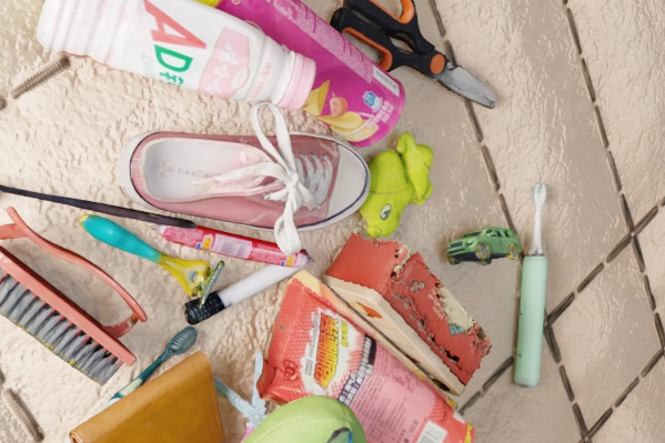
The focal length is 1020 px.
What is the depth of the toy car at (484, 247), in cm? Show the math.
Opposite edges: (445, 254), (520, 241)
Real span parallel to the image plane ≈ 7.6 cm
Apparent span = √((520 − 445)² + (254 − 241)²) = 76 px
Distance = focal length × real span ÷ apparent span = 1020 × 7.6 ÷ 76 = 102.0 cm
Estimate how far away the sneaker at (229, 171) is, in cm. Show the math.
Opposite edges: (124, 150), (367, 191)
Real span parallel to the image plane ≈ 19.9 cm
Apparent span = √((367 − 124)² + (191 − 150)²) = 246 px
Distance = focal length × real span ÷ apparent span = 1020 × 19.9 ÷ 246 = 82.5 cm
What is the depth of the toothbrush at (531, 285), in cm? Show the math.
Opposite edges: (540, 183), (527, 387)
Real span parallel to the image plane ≈ 21.9 cm
Apparent span = √((540 − 527)² + (387 − 183)²) = 204 px
Distance = focal length × real span ÷ apparent span = 1020 × 21.9 ÷ 204 = 109.5 cm
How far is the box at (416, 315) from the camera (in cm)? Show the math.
Opposite edges: (343, 245), (480, 366)
Real span parallel to the image plane ≈ 16.9 cm
Apparent span = √((480 − 343)² + (366 − 245)²) = 183 px
Distance = focal length × real span ÷ apparent span = 1020 × 16.9 ÷ 183 = 94.2 cm
